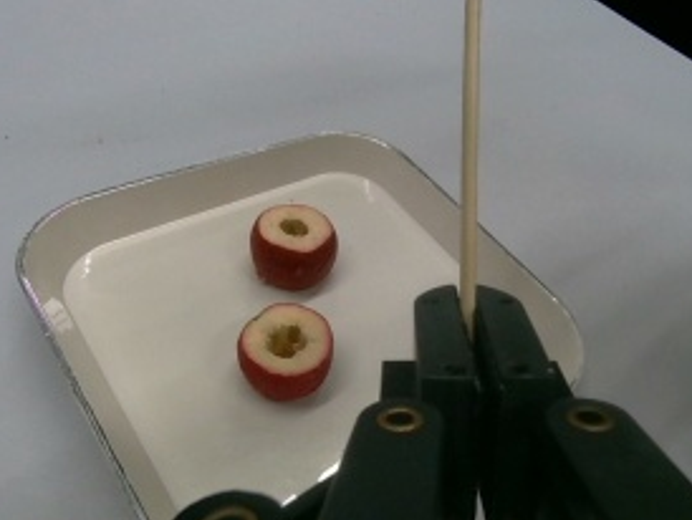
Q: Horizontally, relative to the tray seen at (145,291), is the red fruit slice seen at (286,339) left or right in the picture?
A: right
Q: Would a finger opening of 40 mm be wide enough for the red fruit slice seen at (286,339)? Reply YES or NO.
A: YES
